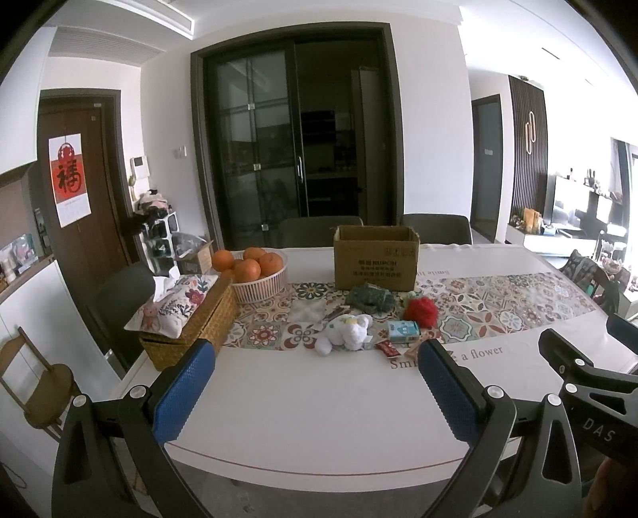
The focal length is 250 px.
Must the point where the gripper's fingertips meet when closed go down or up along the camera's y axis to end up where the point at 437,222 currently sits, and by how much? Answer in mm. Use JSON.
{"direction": "up", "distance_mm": 259}

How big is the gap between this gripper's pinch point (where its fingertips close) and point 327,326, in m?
0.399

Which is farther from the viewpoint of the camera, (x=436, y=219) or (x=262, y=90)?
(x=262, y=90)

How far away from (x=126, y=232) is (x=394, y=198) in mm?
2238

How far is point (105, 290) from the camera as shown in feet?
2.182

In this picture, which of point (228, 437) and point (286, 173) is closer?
point (228, 437)

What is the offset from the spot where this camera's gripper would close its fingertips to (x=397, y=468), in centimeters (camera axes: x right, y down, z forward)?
(11.9, 25.6, 12.8)

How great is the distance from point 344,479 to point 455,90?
86.01 inches

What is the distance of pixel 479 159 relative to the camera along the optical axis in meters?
2.901

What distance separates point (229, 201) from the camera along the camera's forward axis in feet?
6.338

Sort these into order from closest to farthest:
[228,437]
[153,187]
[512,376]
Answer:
1. [228,437]
2. [512,376]
3. [153,187]

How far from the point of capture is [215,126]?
163.4cm

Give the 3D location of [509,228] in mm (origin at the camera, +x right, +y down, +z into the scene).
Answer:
(2405, -537, 2331)

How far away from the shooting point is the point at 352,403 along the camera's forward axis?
38.1 cm

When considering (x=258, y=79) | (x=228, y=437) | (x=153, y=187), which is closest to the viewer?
(x=228, y=437)

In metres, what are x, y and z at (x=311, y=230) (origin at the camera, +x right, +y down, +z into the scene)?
(-0.022, -0.174, 1.044)

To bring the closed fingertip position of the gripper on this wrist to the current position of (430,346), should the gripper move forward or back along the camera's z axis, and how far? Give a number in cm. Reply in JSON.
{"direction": "back", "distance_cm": 3.2}

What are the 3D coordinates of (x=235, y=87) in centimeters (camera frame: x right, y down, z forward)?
(-64.3, -145.9, 147.1)

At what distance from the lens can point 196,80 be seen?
4.407 ft

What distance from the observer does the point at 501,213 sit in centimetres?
254.0

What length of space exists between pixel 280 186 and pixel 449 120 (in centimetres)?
143.2

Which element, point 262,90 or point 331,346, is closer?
point 331,346

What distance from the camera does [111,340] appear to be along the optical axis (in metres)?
0.601

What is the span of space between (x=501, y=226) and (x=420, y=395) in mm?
3279

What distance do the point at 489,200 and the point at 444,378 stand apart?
12.715 ft

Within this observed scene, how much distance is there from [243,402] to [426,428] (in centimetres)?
32.7

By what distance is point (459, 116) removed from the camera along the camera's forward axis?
134.5 centimetres
